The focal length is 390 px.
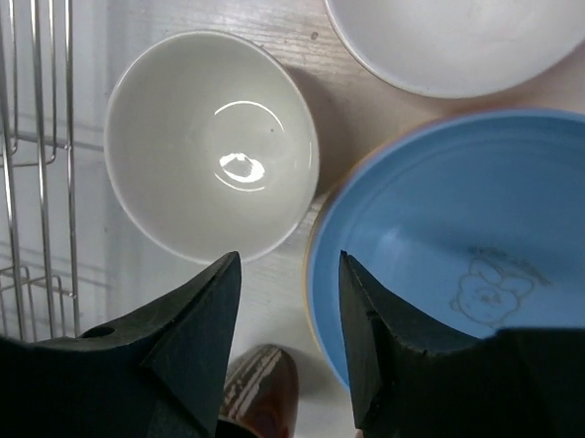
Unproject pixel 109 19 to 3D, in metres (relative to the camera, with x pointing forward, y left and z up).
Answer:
(0.249, 0.118, 0.129)

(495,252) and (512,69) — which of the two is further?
(495,252)

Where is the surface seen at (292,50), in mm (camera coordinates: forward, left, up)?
(225, 0, 98)

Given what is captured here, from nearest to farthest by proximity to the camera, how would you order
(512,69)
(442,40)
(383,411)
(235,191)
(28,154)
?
(383,411) < (512,69) < (442,40) < (235,191) < (28,154)

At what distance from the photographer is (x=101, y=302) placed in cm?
31.4

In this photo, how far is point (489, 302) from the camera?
213mm

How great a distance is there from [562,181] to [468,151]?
46 millimetres

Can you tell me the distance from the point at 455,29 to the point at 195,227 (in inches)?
7.07

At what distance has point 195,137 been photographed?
0.255m

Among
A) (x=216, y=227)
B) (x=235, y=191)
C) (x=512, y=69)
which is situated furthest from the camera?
(x=235, y=191)

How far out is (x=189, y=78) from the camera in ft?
0.711

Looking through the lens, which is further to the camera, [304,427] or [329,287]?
[304,427]

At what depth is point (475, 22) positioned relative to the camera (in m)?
0.197

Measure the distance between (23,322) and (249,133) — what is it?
0.848 feet

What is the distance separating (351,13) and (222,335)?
0.472ft

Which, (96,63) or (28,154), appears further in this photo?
(28,154)

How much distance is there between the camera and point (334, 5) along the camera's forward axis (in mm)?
163

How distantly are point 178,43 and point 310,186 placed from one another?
3.63 inches

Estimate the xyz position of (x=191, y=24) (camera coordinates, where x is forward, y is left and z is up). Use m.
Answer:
(0.236, 0.062, 0.119)

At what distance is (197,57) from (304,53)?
2.46 inches

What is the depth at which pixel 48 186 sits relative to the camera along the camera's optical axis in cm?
29.7

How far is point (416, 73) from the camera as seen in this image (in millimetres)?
174

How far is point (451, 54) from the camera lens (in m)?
0.203
